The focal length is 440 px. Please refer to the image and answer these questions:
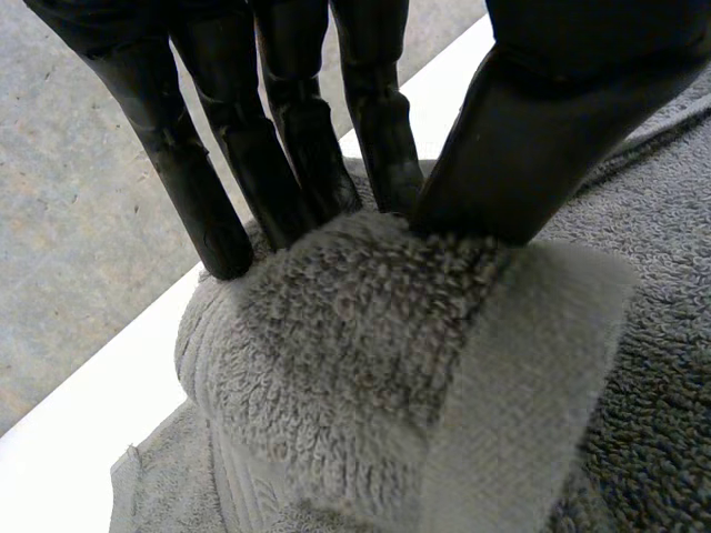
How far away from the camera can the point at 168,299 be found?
53.7 cm

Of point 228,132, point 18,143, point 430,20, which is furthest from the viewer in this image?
point 430,20

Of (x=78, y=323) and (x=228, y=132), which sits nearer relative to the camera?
(x=228, y=132)

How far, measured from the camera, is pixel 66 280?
521 mm

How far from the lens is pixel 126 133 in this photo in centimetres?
51.1

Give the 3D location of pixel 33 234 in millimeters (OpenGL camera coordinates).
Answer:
(-372, 41, -499)

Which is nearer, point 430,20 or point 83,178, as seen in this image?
point 83,178

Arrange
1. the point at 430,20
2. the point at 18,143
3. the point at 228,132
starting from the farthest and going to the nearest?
the point at 430,20 > the point at 18,143 > the point at 228,132

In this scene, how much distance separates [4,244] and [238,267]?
52.0 cm

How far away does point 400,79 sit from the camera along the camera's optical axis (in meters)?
0.62

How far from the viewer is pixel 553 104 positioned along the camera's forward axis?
0.213 feet

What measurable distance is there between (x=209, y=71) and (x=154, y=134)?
2.2cm

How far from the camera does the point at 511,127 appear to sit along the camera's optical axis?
0.232ft

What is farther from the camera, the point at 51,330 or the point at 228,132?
the point at 51,330

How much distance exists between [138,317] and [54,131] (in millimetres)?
234

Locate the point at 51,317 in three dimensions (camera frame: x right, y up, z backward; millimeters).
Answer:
(-370, -57, -524)

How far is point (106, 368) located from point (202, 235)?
0.45m

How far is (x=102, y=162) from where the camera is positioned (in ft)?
1.67

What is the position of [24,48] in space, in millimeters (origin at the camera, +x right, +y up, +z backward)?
(-350, 235, -457)

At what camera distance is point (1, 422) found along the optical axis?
529 millimetres

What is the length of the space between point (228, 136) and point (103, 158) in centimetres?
47.7

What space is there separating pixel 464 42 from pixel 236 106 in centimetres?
57.7

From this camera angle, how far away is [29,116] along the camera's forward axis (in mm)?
472
